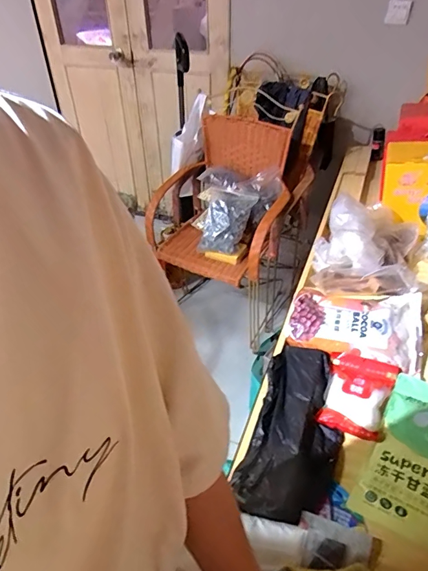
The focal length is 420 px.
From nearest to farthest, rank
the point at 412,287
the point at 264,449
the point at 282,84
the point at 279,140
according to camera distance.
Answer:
the point at 264,449
the point at 412,287
the point at 279,140
the point at 282,84

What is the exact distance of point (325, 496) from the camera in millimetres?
755

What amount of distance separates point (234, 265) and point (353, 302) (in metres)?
0.678

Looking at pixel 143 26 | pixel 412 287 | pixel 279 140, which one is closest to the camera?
pixel 412 287

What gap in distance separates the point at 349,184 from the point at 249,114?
51.4 centimetres

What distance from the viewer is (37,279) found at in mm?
227

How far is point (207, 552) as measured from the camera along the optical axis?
0.383 meters

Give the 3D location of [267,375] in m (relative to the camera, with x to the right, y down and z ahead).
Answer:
(0.118, 0.199, 0.918)

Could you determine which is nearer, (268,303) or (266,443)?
(266,443)

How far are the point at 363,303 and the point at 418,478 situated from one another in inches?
16.21

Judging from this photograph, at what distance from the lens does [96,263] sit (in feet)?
0.861

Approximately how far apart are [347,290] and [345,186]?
800 millimetres

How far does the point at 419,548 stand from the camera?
674mm

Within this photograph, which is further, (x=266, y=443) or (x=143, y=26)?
(x=143, y=26)

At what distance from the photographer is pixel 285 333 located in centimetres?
102.2

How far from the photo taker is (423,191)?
48.51 inches

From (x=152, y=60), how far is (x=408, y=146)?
1.535 meters

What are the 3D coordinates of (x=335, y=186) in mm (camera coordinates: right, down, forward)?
(499, -406, 1711)

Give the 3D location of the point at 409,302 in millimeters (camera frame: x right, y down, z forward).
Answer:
(482, 42, 1024)

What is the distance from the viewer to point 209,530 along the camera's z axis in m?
0.380

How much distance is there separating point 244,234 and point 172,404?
1.418 meters

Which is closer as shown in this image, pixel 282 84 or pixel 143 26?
pixel 282 84

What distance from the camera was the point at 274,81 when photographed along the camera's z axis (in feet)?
6.232
